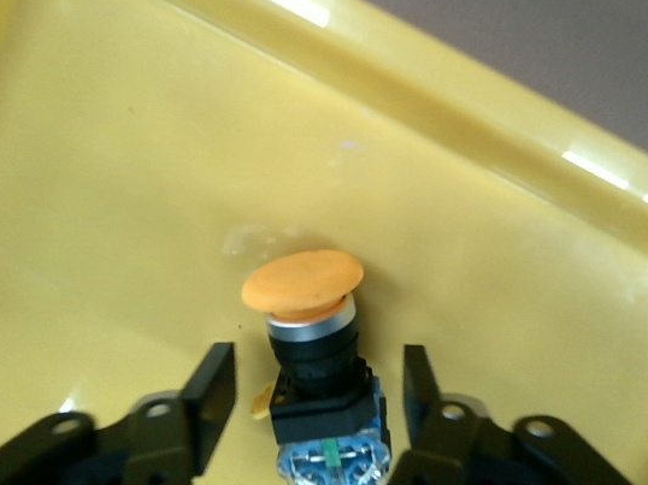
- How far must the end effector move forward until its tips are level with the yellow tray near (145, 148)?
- Something like 0.011 m.
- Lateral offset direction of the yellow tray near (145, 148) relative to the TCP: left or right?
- It's left for the yellow tray near (145, 148).
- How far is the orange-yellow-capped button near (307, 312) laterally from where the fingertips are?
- Maybe 0.003 m left.
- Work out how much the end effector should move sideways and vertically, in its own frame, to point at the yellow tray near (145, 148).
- The alignment correction needed for the yellow tray near (145, 148) in gripper coordinates is 0.063 m left and 0.077 m up.
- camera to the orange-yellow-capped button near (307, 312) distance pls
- The camera is 0.146 m from the orange-yellow-capped button near (307, 312).
